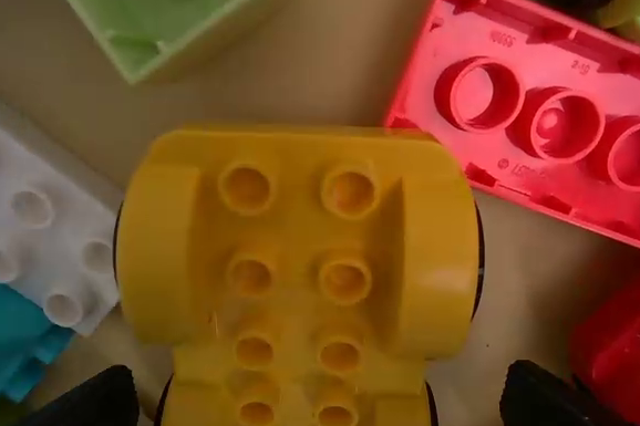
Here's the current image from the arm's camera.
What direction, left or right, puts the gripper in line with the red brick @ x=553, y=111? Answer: right
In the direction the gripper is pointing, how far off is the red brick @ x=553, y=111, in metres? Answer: 0.015m
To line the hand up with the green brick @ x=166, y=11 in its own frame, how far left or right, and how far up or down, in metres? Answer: left 0.026m; up 0.074m
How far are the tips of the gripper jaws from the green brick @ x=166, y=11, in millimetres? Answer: 79mm
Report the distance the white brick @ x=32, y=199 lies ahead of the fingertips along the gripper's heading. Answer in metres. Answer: 0.013m
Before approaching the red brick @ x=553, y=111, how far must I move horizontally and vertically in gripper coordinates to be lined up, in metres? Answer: right 0.045m; up 0.057m
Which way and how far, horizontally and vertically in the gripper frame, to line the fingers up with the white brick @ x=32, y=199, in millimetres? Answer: left 60mm; up 39mm
